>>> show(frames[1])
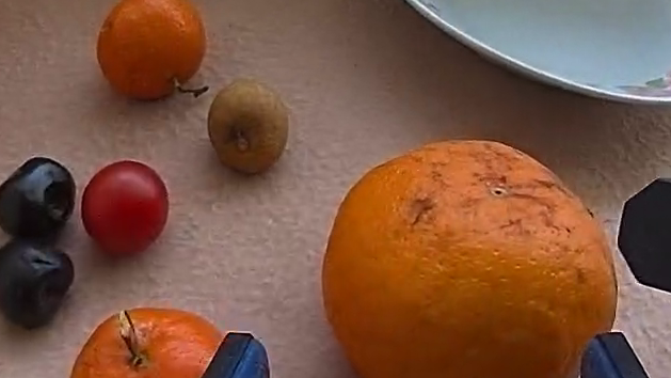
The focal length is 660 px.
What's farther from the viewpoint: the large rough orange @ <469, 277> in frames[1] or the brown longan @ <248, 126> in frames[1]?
brown longan

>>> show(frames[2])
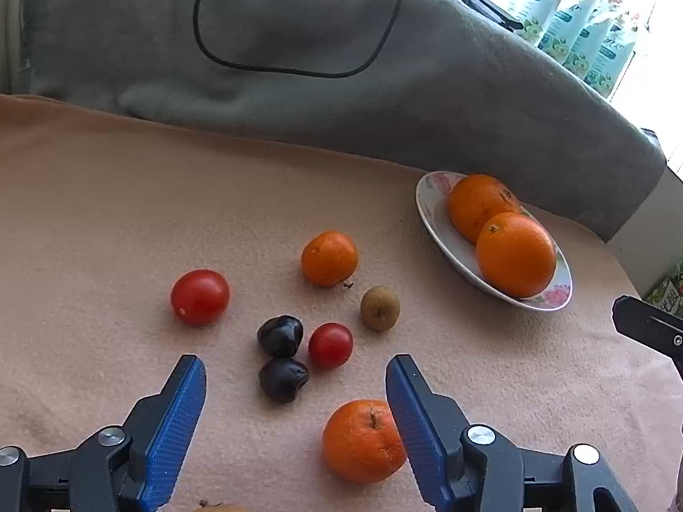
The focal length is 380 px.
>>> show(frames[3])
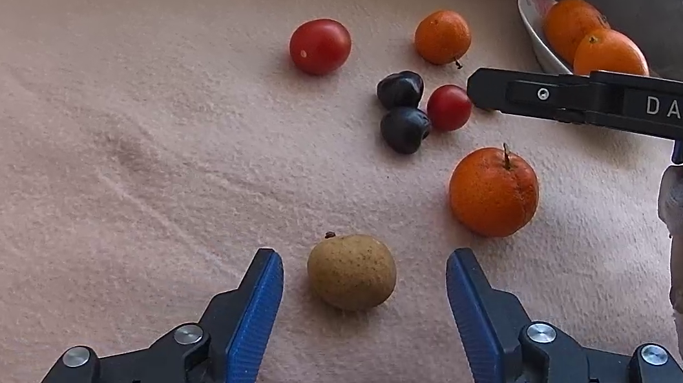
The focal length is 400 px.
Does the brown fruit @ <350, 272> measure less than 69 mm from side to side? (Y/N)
Y

